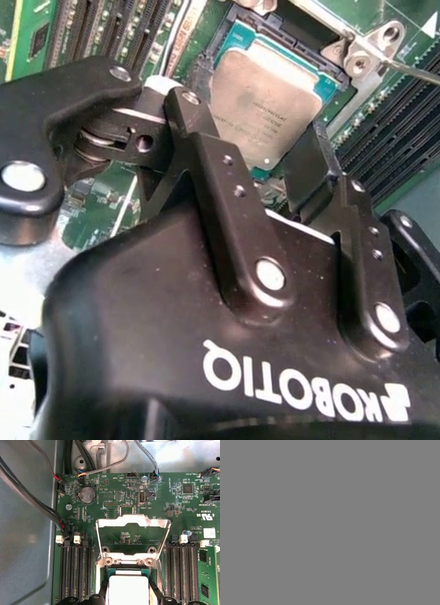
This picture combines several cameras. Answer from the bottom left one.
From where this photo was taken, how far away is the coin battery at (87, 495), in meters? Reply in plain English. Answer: Along the camera's viewing axis, the coin battery at (87, 495) is 0.167 m out.
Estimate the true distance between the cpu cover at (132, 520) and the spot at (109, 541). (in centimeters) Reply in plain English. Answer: distance from the cpu cover at (132, 520) to the spot at (109, 541) is roughly 6.3 cm
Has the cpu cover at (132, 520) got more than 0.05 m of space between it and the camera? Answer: Yes
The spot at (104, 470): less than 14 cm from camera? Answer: No
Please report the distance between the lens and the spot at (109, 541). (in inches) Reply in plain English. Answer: The spot at (109, 541) appears at a camera distance of 6.5 in.
